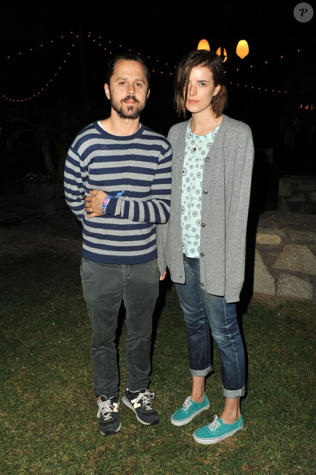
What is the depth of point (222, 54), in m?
9.95
